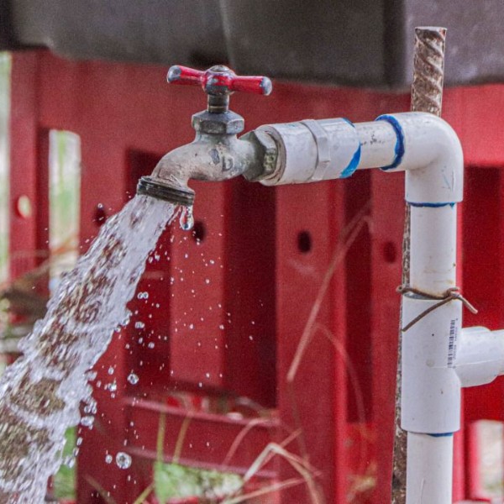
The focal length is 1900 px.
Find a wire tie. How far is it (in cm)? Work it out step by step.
Location: (439, 298)
Edge pixels: (397, 291), (472, 304)
Size in pixels = √((472 − 397)² + (304 − 291)²) = 76 px
Real size ≈ 4.3 cm
Distance from the camera = focal length × real size / size in pixels = 1900 × 4.3 / 76 = 107.5 cm
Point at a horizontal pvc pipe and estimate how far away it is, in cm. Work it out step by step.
Location: (372, 150)
Edge pixels: (261, 128), (461, 159)
Size in pixels = √((461 − 261)² + (159 − 128)²) = 202 px
Real size ≈ 11.2 cm
Distance from the camera = focal length × real size / size in pixels = 1900 × 11.2 / 202 = 105.3 cm
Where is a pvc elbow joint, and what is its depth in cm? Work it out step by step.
Location: (427, 158)
Edge pixels: (407, 112), (446, 203)
Size in pixels = √((446 − 407)² + (203 − 112)²) = 99 px
Real size ≈ 5.6 cm
Distance from the camera = focal length × real size / size in pixels = 1900 × 5.6 / 99 = 107.5 cm
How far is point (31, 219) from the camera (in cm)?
161.8
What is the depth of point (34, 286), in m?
1.611
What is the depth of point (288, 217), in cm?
133.1
